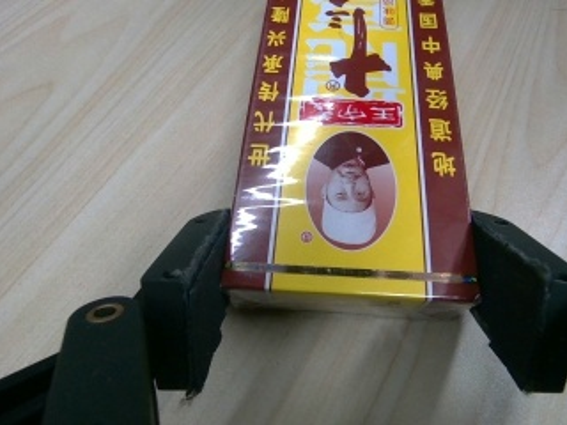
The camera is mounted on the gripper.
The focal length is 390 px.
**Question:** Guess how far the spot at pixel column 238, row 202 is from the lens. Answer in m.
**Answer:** 0.085 m.

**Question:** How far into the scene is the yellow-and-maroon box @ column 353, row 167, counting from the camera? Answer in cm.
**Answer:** 8.6 cm.

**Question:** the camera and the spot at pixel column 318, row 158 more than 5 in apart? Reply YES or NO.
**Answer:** NO.

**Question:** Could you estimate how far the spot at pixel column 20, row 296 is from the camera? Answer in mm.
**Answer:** 119 mm.

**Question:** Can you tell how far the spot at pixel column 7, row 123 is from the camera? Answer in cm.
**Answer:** 14.6 cm.

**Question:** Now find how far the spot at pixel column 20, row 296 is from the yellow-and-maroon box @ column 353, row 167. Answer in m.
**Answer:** 0.105 m.

